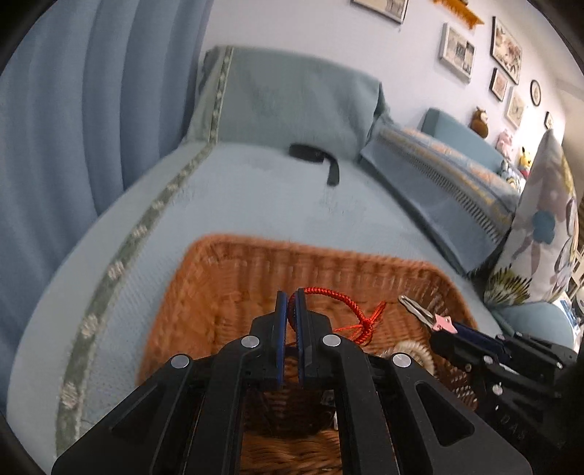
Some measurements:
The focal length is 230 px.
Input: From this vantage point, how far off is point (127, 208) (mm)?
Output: 336 millimeters
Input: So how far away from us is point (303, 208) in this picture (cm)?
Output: 43.9 centimeters
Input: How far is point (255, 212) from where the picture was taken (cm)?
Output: 38.9 centimeters
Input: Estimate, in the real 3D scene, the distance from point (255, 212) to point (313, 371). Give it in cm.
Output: 34.3 centimeters
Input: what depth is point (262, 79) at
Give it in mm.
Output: 733 millimeters
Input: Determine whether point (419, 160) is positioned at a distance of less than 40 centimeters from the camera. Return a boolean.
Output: False
